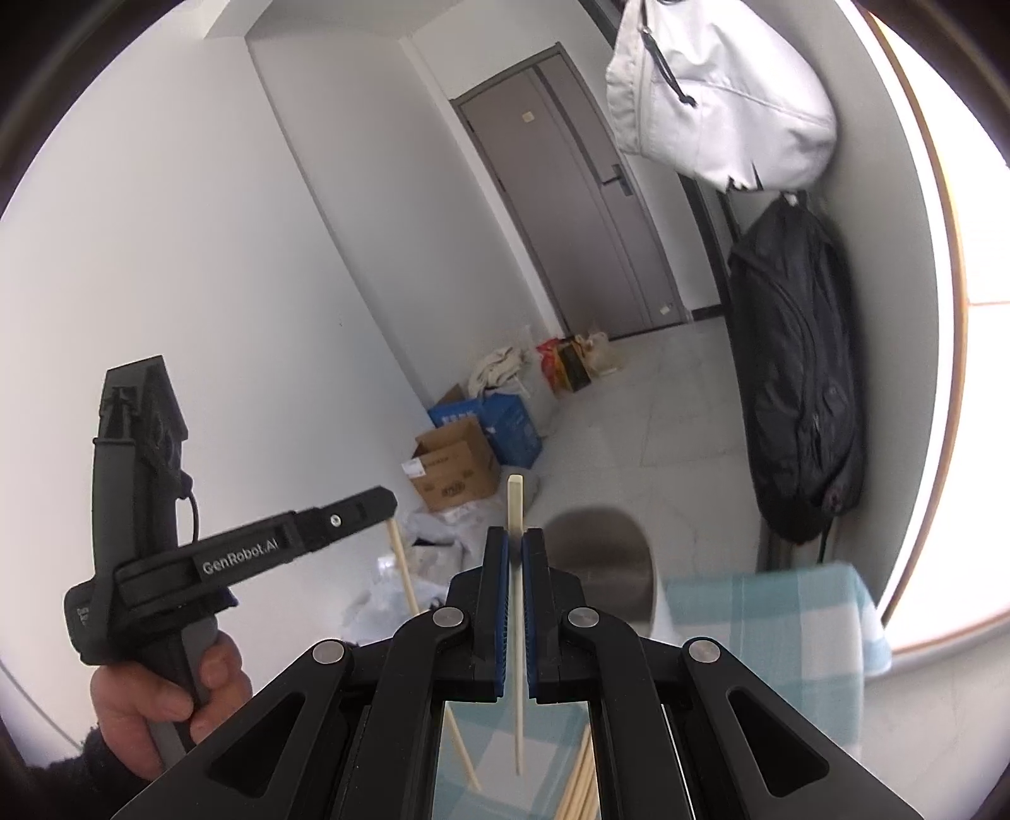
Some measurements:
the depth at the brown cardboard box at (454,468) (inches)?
Approx. 49 inches.
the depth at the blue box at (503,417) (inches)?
Approx. 58 inches.
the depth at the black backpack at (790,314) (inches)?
Approx. 12 inches.
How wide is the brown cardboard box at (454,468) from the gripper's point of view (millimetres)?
Approx. 293 millimetres.
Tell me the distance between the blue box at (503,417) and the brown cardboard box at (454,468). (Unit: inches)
Approx. 13 inches.
